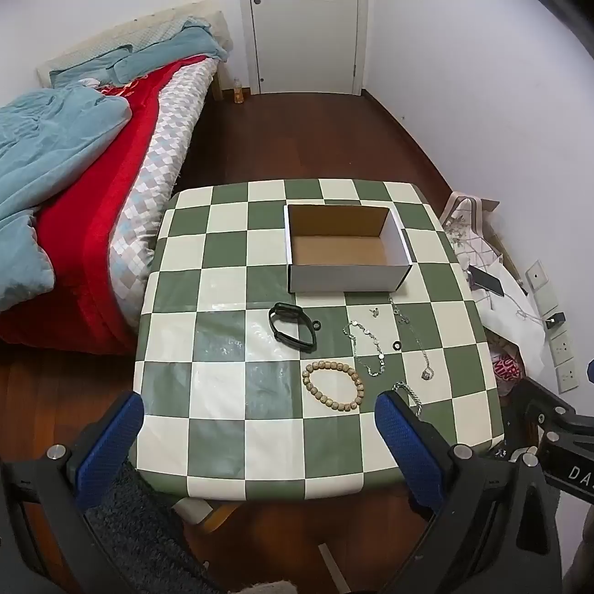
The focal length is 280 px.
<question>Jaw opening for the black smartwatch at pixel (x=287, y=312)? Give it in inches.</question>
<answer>2.9 inches</answer>
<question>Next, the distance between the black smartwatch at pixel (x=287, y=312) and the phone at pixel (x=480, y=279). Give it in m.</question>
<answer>0.726 metres</answer>
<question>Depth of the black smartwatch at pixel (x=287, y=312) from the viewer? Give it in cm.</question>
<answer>39.0 centimetres</answer>
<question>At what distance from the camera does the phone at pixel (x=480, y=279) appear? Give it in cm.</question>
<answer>67.7 centimetres</answer>
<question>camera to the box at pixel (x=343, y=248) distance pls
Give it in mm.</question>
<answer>461 millimetres</answer>
